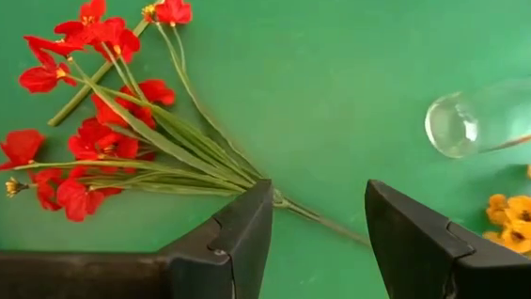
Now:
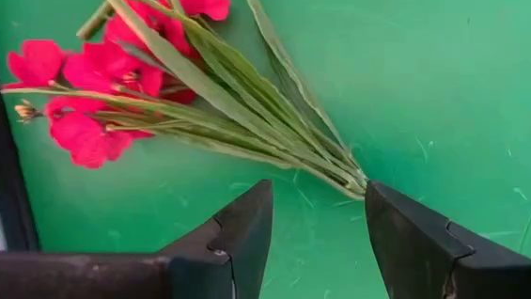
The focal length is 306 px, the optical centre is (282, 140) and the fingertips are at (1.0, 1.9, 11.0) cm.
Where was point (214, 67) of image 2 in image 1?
[173, 134]
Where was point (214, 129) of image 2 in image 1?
[178, 174]
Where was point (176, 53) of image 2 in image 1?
[147, 127]
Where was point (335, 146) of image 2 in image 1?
[259, 177]
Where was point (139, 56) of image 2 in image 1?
[123, 132]
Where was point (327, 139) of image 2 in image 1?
[252, 172]
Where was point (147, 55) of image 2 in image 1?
[128, 131]
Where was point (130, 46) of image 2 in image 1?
[115, 126]
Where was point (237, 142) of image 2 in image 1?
[191, 185]
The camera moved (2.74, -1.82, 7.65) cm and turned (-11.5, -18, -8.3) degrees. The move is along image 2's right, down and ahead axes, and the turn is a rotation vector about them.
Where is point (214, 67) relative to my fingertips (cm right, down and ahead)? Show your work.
In image 1: (173, 134)
Lens distortion: small
Without the rotation = (173, 134) rotated by (11.5, 18, 8.3) degrees = (278, 65)
Disparity in x = 278 - 214 = 64 px
Pixels from centre = 278 - 282 = -4 px
Depth = (focal length × move right - pixels from centre × move ahead) / disparity = (306 × 2.74 - (-4) × 7.65) / 64 = (838.44 - (-30.6)) / 64 = 869.04 / 64 = 13.6 cm
Right of the camera = (x - centre x) × depth / focal length = (214 - 282) × 13.6 / 306 = -3.0 cm
Down from the camera = (y - centre y) × depth / focal length = (67 - 140) × 13.6 / 306 = -3.2 cm
Offset = (right, down, depth) - fingertips = (-3.0, -3.2, 13.6) - (1.0, 1.9, 11.0) = (-4.0, -5.1, 2.6) cm
Between the fingers? no
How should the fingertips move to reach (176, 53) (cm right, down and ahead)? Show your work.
In image 1: (147, 127)
Lens distortion: small
Without the rotation = (147, 127) rotated by (11.5, 18, 8.3) degrees = (256, 56)
Disparity in x = 256 - 176 = 80 px
Pixels from centre = 256 - 282 = -26 px
Depth = (focal length × move right - pixels from centre × move ahead) / disparity = (306 × 2.74 - (-26) × 7.65) / 80 = (838.44 - (-198.9)) / 80 = 1037.34 / 80 = 13.0 cm
Right of the camera = (x - centre x) × depth / focal length = (176 - 282) × 13.0 / 306 = -4.5 cm
Down from the camera = (y - centre y) × depth / focal length = (53 - 140) × 13.0 / 306 = -3.7 cm
Offset = (right, down, depth) - fingertips = (-4.5, -3.7, 13.0) - (1.0, 1.9, 11.0) = (-5.5, -5.6, 2.0) cm
Between the fingers? no
